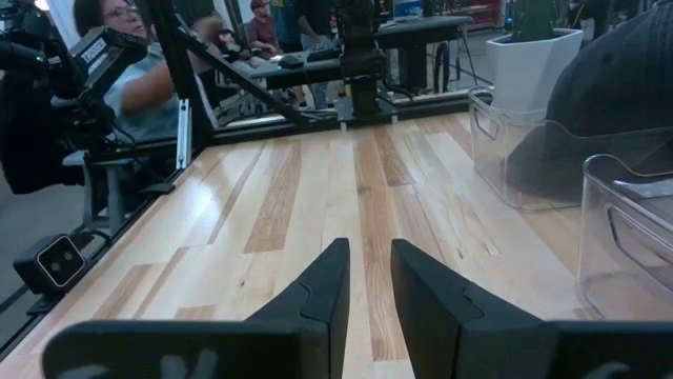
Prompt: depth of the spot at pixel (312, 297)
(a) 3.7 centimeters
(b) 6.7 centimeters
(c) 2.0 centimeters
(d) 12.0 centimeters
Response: b

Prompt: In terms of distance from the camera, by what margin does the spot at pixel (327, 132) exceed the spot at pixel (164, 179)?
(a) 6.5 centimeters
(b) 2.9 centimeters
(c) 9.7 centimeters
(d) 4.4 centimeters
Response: c

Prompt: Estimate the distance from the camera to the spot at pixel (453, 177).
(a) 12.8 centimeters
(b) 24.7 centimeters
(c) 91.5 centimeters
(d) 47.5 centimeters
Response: d

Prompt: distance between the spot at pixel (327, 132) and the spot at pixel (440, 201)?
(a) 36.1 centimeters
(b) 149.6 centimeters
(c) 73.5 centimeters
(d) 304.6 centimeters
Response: a

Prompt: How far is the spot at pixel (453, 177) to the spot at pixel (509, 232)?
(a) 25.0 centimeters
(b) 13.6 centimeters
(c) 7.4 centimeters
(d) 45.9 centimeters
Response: b

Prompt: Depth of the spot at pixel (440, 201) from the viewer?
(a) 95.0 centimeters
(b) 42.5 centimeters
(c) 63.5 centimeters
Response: b

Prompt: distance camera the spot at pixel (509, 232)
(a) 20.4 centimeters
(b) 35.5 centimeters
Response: b

